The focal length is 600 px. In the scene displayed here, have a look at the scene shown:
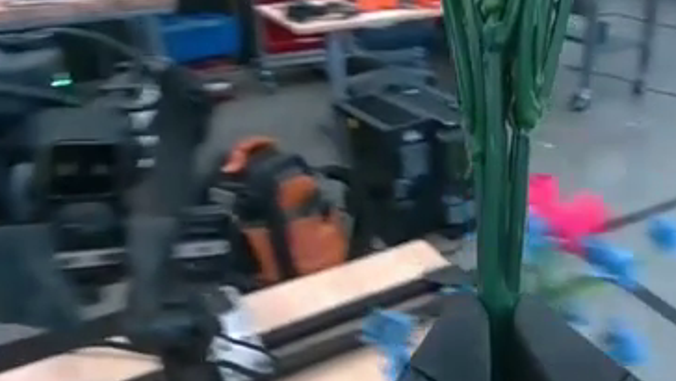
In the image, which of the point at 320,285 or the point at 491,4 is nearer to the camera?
the point at 491,4

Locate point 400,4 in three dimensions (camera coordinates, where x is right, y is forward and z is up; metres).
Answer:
(0.356, 3.334, 1.028)

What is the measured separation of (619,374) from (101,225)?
373mm

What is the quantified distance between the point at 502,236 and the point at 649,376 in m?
2.022

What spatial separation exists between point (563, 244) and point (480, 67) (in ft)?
1.106

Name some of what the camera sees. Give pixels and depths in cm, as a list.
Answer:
- stems (500, 80): 9.2 cm

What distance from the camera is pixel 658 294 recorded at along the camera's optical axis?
211.3 cm

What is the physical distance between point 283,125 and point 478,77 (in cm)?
391.7

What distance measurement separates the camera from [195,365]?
0.692 metres

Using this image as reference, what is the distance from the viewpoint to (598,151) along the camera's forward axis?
3356 mm

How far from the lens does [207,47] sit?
14.411 ft

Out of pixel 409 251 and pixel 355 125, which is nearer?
pixel 409 251

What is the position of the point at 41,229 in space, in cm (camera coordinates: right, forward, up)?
(-16.0, 36.0, -2.2)

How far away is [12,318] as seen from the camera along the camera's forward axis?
0.365 meters

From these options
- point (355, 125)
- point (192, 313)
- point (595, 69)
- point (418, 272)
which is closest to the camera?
point (192, 313)

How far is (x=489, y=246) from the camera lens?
0.319 ft

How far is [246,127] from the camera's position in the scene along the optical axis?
3997 mm

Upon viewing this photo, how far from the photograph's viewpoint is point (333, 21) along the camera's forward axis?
3160 mm
